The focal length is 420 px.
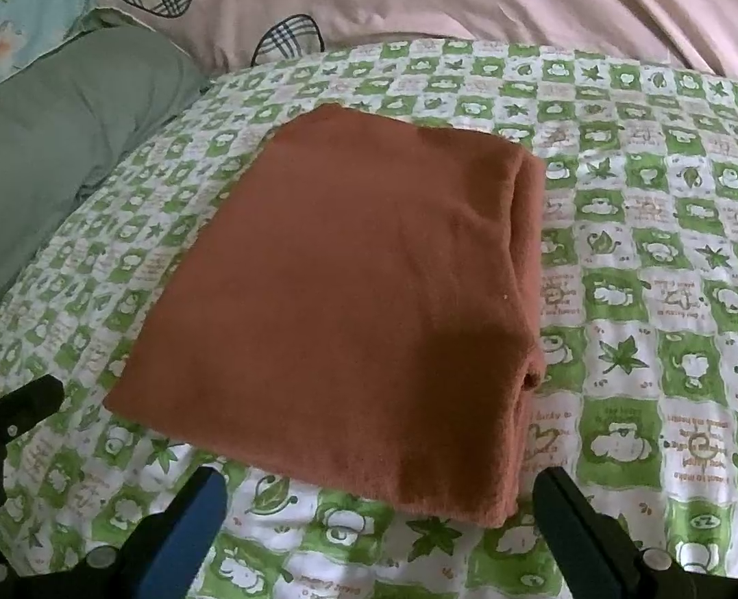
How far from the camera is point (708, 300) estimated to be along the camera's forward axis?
0.192m

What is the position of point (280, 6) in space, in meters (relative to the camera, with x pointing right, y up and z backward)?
(-0.127, 0.430, -0.496)

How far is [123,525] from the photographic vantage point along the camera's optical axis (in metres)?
0.179

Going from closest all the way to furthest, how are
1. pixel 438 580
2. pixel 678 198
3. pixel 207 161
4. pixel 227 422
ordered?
pixel 438 580, pixel 227 422, pixel 678 198, pixel 207 161

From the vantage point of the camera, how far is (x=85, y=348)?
0.983ft

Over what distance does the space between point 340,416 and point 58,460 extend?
21.9 centimetres

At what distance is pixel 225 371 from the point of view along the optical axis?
211 mm

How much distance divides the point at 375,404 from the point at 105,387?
21.3 cm

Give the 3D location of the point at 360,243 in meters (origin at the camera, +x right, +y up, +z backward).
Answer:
(-0.005, 0.033, -0.249)

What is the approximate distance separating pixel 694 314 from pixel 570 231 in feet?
0.359

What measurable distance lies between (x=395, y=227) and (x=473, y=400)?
0.125 meters

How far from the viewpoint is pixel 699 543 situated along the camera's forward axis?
0.108m

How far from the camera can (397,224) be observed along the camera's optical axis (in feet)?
0.835

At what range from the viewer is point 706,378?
160 millimetres

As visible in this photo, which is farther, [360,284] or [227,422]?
[360,284]

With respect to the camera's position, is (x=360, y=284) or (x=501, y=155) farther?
(x=501, y=155)

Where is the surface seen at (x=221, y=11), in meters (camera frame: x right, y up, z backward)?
(-0.224, 0.452, -0.512)

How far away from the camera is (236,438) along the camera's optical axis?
190 millimetres

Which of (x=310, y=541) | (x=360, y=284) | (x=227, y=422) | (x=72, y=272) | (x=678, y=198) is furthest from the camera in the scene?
(x=72, y=272)

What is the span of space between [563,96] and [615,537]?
0.439 m

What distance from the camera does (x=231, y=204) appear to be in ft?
1.001

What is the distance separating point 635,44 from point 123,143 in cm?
71.1

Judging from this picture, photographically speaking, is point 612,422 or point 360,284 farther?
point 360,284
